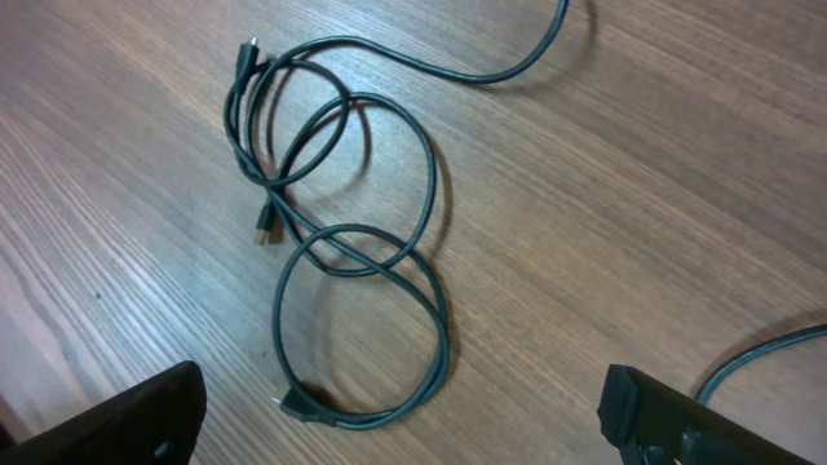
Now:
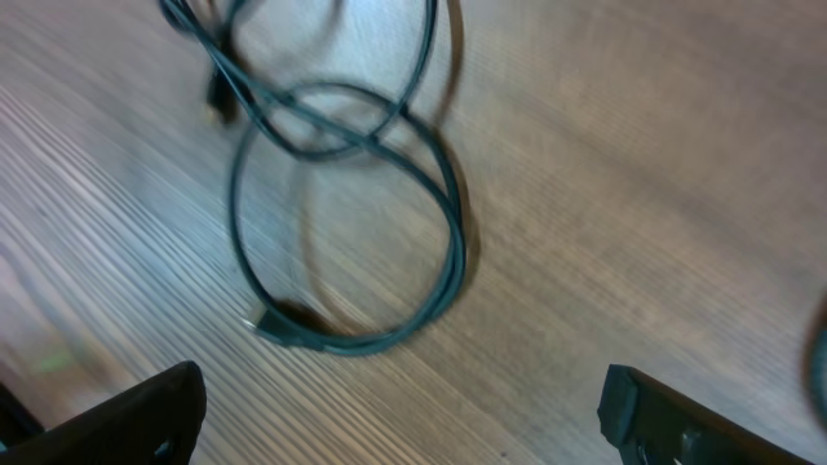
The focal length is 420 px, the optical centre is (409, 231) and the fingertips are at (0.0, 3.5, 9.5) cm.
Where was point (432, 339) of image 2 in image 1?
[421, 418]
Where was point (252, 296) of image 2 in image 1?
[279, 377]
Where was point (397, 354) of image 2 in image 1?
[393, 430]
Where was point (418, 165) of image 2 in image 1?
[417, 287]
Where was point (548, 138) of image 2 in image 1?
[509, 273]
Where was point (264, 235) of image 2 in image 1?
[294, 330]
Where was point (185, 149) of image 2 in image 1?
[236, 258]
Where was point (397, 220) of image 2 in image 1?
[400, 325]
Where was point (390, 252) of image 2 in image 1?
[393, 349]
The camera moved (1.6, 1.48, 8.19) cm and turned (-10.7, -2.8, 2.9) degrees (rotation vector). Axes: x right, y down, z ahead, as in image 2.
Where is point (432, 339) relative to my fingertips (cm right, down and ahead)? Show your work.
Match in image 1: (421, 418)
Lens distortion: small, but there's too little parallax to triangulate reliably
Estimated depth ≈ 22.0 cm
Right of the camera = (x - centre x) * depth / focal length = (432 - 409) * 22.0 / 420 = 1.2 cm
Down from the camera = (y - centre y) * depth / focal length = (339 - 231) * 22.0 / 420 = 5.7 cm
From the fingertips = (right, down, depth) - fingertips = (1.2, 5.7, 22.0) - (0.0, 3.5, 9.5) = (1.2, 2.2, 12.5) cm
If I closed now, would that point be between the fingertips? no
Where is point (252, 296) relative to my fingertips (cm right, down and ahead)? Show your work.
Match in image 1: (279, 377)
Lens distortion: small
Without the rotation = (279, 377) rotated by (10.7, 2.8, -2.9) degrees = (312, 298)
Parallax in x = 312 - 252 = 60 px
Pixels from centre = 312 - 409 = -97 px
Depth = (focal length * move right - pixels from centre * move ahead) / parallax = (420 * 1.6 - (-97) * 8.19) / 60 = (672 - (-794.43)) / 60 = 1466.43 / 60 = 24.4 cm
Right of the camera = (x - centre x) * depth / focal length = (252 - 409) * 24.4 / 420 = -9.1 cm
Down from the camera = (y - centre y) * depth / focal length = (296 - 231) * 24.4 / 420 = 3.8 cm
From the fingertips = (right, down, depth) - fingertips = (-9.1, 3.8, 24.4) - (0.0, 3.5, 9.5) = (-9.1, 0.3, 14.9) cm
If I closed now, would that point be between the fingertips? no
